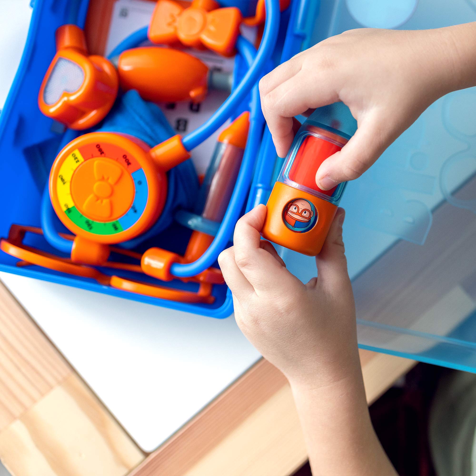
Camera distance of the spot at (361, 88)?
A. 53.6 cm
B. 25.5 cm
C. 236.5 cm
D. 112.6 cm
B.
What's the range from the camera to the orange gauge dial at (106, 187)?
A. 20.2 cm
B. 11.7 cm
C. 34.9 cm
C.
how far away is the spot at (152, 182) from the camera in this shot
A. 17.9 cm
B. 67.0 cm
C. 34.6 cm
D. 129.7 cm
C.
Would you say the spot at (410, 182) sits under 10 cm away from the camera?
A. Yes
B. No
B.
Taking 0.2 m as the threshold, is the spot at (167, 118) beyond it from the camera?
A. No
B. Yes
B.
